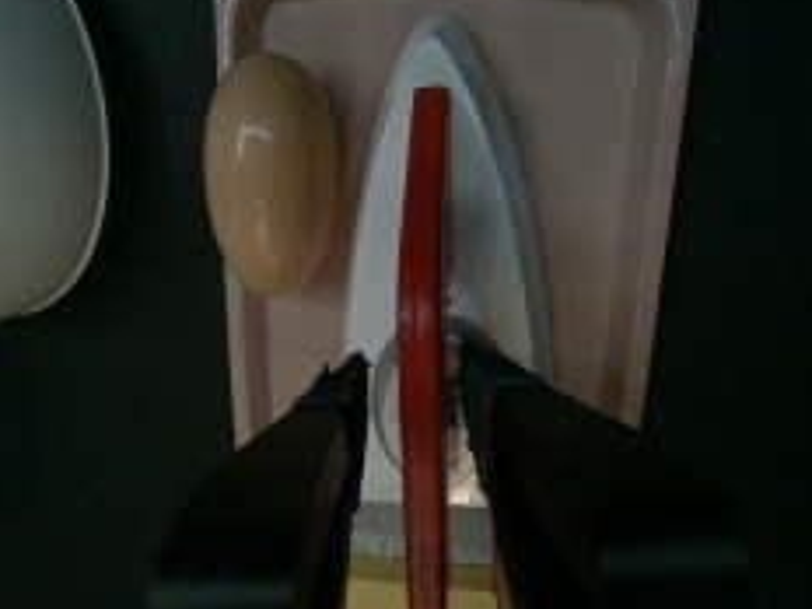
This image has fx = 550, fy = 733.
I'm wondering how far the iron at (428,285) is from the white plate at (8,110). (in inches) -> 5.7 in
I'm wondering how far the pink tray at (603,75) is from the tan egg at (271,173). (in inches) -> 4.2 in
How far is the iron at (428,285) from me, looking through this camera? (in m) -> 0.123 m
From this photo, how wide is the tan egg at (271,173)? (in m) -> 0.042 m
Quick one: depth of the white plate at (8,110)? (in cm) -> 17.2 cm
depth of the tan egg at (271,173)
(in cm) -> 16.4 cm
